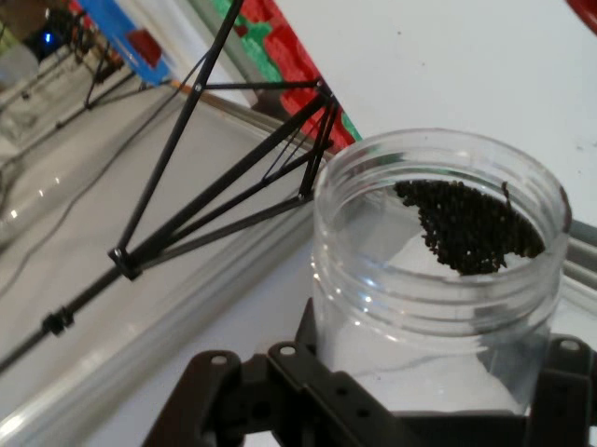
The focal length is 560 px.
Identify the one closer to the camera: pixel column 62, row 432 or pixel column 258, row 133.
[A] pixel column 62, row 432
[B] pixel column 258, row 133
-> A
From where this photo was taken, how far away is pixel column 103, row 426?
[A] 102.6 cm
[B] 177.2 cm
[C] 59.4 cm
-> A
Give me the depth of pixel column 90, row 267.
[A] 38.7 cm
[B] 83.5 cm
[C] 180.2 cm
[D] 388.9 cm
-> C
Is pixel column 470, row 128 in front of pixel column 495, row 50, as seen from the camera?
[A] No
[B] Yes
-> A
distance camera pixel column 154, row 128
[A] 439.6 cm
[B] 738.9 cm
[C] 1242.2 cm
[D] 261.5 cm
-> D
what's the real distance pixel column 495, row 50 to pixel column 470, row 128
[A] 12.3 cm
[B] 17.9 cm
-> A
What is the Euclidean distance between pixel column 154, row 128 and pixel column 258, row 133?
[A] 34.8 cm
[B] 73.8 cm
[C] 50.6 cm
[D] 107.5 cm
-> D
